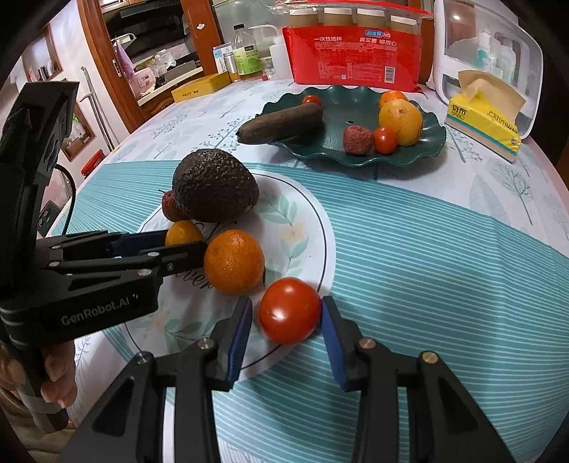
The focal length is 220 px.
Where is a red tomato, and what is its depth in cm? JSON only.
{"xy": [290, 310], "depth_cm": 10.6}
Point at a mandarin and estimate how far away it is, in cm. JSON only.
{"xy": [234, 262], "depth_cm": 12.0}
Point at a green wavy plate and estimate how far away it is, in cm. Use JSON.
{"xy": [338, 107], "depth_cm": 27.4}
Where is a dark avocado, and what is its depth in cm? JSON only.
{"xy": [213, 185], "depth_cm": 14.5}
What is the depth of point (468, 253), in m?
0.126
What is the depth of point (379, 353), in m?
0.070
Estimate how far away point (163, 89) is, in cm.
104.4
